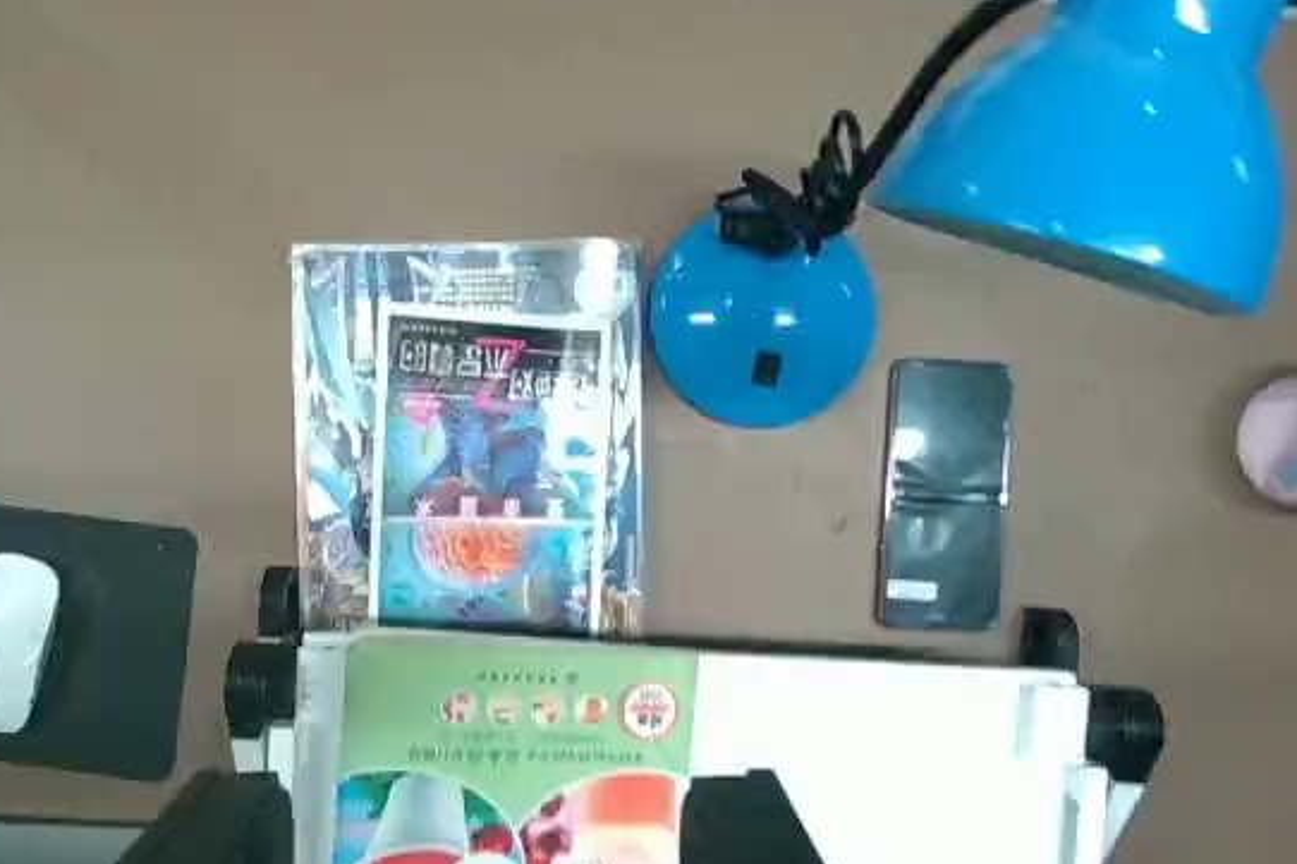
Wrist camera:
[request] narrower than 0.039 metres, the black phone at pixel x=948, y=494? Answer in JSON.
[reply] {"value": false}
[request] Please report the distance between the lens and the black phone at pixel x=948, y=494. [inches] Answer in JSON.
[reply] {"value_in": 22.6}
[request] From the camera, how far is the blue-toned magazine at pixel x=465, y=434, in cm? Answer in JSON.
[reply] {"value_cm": 54.9}
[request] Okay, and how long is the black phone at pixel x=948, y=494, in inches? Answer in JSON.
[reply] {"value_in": 6.7}
